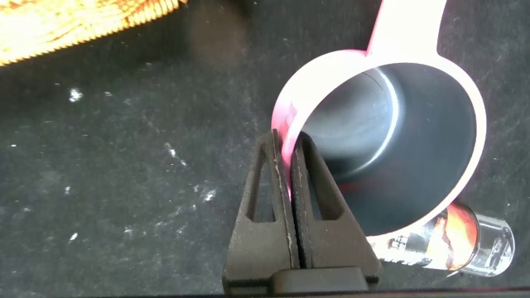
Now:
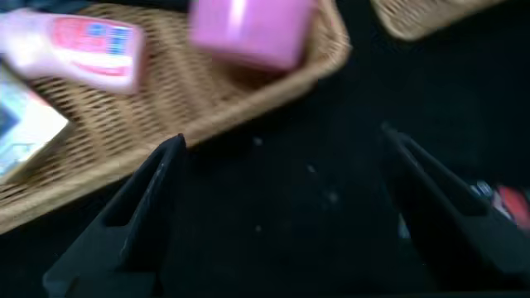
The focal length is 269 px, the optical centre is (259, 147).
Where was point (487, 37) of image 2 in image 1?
out of view
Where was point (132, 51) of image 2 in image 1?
out of view
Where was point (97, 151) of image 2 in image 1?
out of view
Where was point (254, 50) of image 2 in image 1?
out of view
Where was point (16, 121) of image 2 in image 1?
out of view
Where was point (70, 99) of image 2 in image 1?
out of view
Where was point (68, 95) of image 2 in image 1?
out of view
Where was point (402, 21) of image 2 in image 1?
out of view
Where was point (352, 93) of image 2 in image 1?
[256, 23]
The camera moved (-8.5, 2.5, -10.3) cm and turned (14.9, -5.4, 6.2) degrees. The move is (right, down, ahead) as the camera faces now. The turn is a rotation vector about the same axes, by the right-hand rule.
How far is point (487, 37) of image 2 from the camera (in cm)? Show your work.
In image 1: out of view, so can't triangulate
Estimated depth ≈ 29.9 cm
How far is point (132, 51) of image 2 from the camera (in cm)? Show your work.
In image 1: out of view, so can't triangulate
Estimated depth ≈ 19.2 cm
